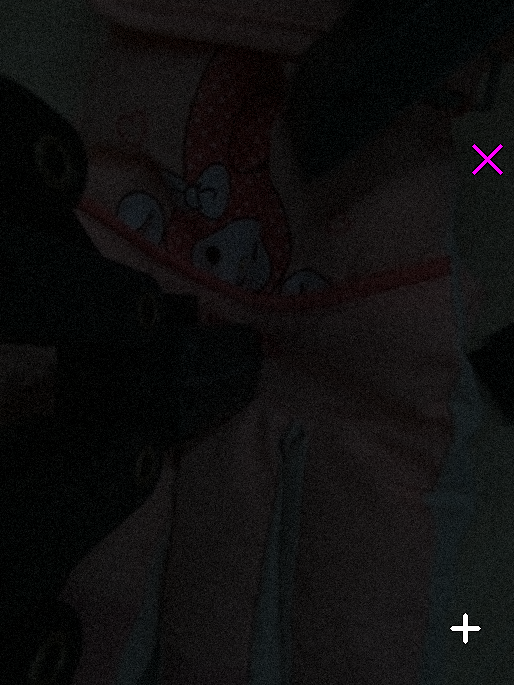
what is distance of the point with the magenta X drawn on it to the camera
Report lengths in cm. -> 21.7 cm
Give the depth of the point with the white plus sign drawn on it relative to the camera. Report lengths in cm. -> 18.8 cm
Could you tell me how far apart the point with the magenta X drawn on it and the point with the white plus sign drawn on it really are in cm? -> 20.3 cm
